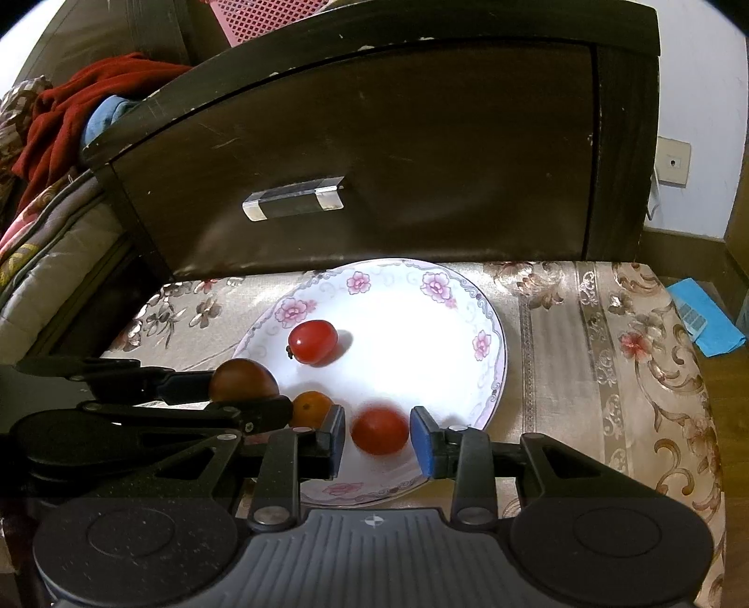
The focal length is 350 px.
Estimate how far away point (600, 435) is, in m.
0.157
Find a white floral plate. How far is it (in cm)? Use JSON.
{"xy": [422, 338], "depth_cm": 22.8}
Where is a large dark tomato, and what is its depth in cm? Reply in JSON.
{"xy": [238, 379], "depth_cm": 17.4}
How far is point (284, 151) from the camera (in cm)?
23.2
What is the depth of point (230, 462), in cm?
7.4
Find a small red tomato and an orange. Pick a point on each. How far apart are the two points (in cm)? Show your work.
Small red tomato: at (313, 340), depth ≈ 22.9 cm
Orange: at (310, 406), depth ≈ 19.0 cm
Difference in the image plane ≈ 3.6 cm
Depth difference = 22.9 − 19.0 = 3.9 cm
Straight-line distance = √(difference in the image plane² + depth difference²) = √(3.6² + 3.9²) = 5.3 cm
